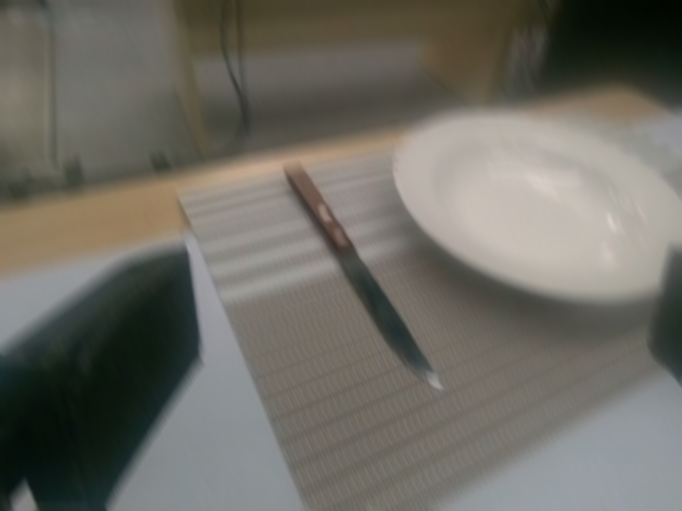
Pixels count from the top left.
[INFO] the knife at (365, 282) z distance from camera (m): 0.30
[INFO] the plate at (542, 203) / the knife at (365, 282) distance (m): 0.17
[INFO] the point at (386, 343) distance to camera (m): 0.27
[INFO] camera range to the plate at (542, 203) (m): 0.36
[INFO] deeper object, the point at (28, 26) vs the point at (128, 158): point at (28, 26)
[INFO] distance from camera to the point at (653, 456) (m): 0.23
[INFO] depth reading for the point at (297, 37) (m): 1.41
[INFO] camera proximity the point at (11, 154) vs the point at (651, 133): point at (651, 133)
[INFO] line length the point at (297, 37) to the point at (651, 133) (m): 1.18
